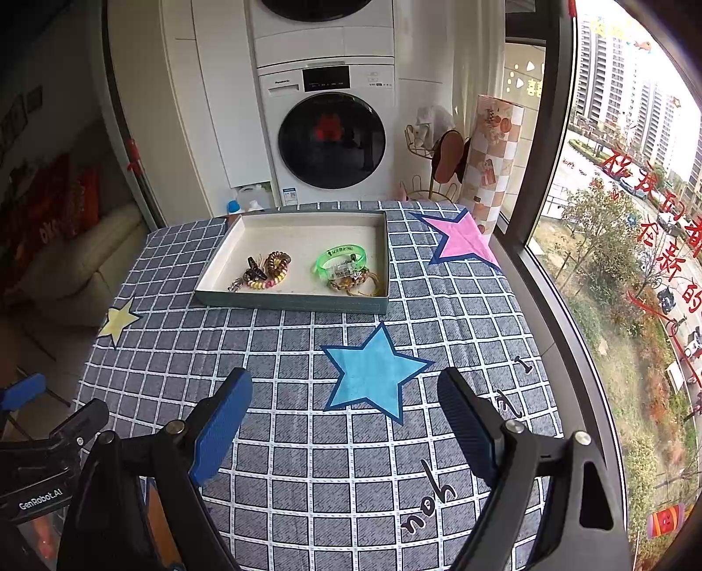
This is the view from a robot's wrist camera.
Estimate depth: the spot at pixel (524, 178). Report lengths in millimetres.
About 821 mm
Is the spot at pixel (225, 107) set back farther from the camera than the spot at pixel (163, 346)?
Yes
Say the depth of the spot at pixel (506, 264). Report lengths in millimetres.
About 1054 mm
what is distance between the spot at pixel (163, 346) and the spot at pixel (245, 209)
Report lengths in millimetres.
About 1095 mm
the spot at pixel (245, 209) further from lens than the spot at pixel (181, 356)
Yes
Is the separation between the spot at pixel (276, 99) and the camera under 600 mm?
No
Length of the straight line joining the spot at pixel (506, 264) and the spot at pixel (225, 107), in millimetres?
About 1486 mm
